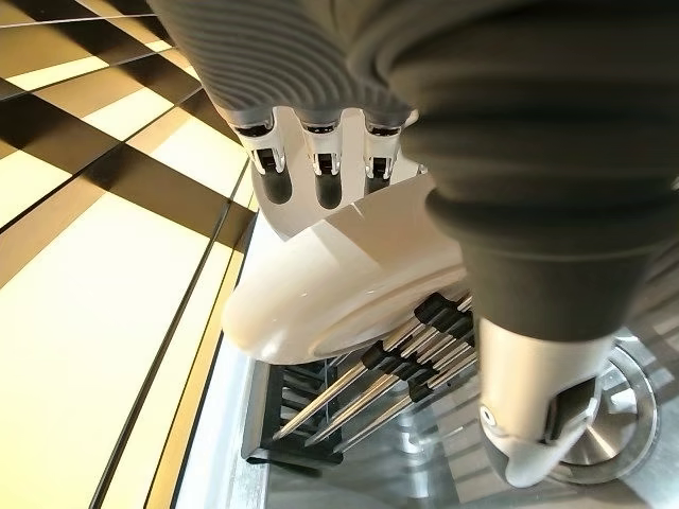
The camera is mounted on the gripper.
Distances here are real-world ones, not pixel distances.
> Let me check the distance from the spot at column 499, row 318 to the spot at column 649, row 449.
Roughly 11.9 inches.
> Of the spot at column 275, row 89 and the spot at column 282, row 343, which one is farther from the camera?
The spot at column 282, row 343.
> Quick one: depth of the spot at column 649, row 449?
Roughly 10.2 inches.
> How long would a straight line from the spot at column 275, row 89 to the spot at column 308, row 36 be?
Roughly 0.9 inches.
